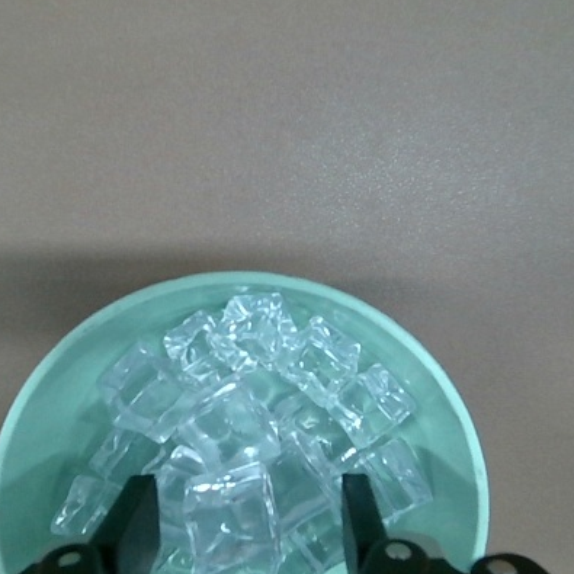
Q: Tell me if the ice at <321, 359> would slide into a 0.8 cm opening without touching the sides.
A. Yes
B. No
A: B
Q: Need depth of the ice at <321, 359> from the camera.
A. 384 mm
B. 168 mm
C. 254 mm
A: B
